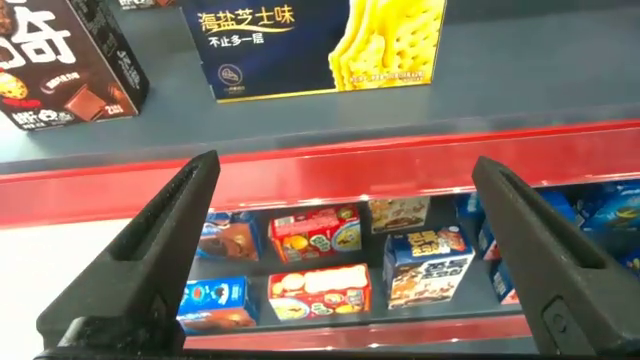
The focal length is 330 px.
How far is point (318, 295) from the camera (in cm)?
46.2
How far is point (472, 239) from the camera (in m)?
0.546
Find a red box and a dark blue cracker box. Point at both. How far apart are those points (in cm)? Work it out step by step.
Red box: pixel (312, 294), depth ≈ 46.0 cm
Dark blue cracker box: pixel (218, 308), depth ≈ 46.2 cm
Offset across the image ≈ 13.5 cm
Depth offset = 46.2 − 46.0 = 0.2 cm
Total distance = √(offset across the image² + depth offset²) = √(13.5² + 0.2²) = 13.5 cm
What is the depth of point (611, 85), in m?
0.233
